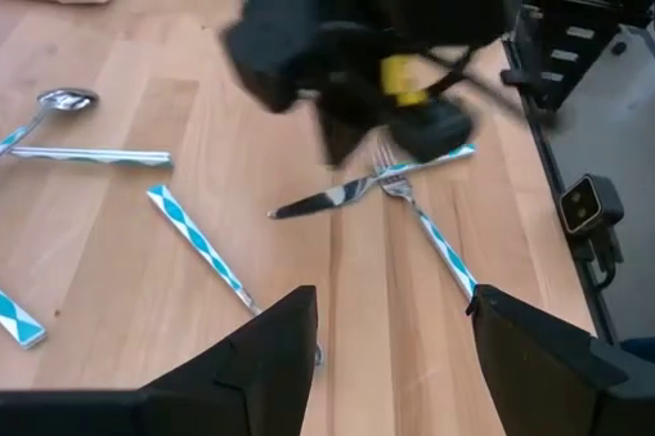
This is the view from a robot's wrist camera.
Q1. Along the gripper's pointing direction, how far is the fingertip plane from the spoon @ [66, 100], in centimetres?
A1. 28.8cm

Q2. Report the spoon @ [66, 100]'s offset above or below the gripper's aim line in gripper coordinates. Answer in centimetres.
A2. up: 4.3cm

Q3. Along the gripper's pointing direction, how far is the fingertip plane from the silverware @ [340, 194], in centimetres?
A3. 27.6cm

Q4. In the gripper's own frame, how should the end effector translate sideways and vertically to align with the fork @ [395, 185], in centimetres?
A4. right: 2.3cm and down: 3.5cm

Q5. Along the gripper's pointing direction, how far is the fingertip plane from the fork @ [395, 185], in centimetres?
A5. 29.1cm

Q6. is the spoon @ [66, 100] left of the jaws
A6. yes

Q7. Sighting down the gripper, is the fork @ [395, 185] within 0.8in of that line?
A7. no

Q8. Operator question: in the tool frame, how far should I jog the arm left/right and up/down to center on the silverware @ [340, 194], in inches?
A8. left: 1.1in and down: 1.6in

